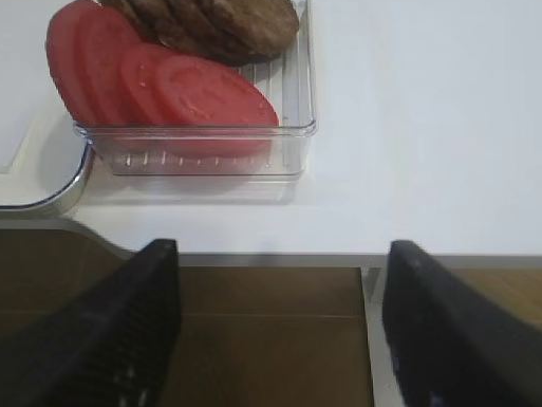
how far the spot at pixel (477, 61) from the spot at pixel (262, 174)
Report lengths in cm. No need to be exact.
Approximately 19 centimeters

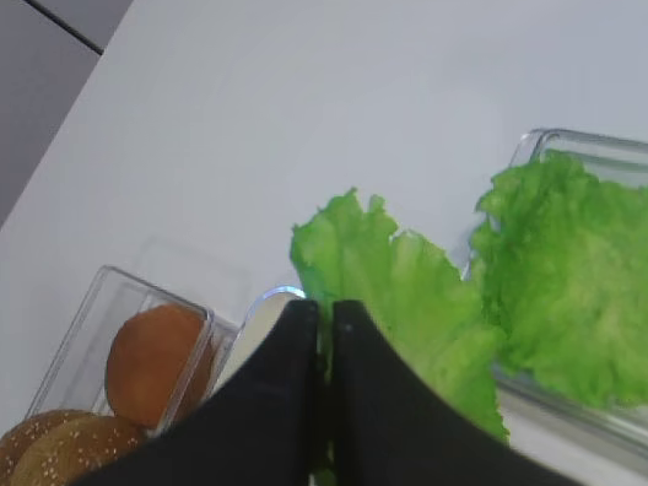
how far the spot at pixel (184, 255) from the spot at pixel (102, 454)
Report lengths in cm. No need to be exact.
Approximately 17 centimeters

